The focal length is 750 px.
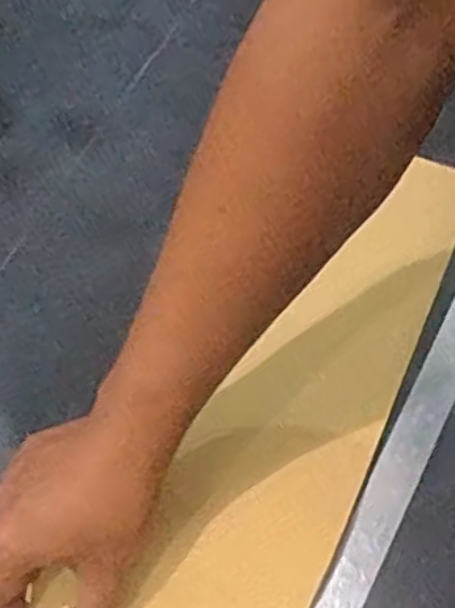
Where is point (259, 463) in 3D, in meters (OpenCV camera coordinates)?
(0.019, 0.097, 0.448)

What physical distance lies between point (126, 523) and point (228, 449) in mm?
91

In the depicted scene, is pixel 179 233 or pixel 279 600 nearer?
pixel 179 233

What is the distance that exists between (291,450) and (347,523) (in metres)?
0.057

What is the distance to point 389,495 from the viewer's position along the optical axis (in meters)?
0.453

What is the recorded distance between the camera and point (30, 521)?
0.381 m

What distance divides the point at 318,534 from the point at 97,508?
0.143 m

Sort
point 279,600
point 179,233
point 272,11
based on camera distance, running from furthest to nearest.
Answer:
point 279,600 → point 179,233 → point 272,11

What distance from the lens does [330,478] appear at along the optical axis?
17.86 inches

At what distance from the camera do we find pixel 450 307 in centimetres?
50.8

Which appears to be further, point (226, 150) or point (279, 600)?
point (279, 600)

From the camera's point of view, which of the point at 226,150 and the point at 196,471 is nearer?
the point at 226,150

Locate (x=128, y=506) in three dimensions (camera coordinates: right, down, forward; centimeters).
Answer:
(-4.9, 10.0, 37.0)

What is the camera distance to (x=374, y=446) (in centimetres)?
46.1

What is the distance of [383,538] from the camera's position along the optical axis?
17.40 inches

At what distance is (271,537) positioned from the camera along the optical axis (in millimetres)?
441

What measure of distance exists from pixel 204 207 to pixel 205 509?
0.186 meters

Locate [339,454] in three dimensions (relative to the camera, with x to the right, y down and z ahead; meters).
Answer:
(0.070, 0.095, 0.459)

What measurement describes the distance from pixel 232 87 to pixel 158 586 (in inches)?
10.84

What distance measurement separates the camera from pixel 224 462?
1.451ft

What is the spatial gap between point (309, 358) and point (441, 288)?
109 mm

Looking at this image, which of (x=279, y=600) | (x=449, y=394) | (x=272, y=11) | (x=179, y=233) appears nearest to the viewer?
(x=272, y=11)

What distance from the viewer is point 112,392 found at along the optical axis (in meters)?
0.370
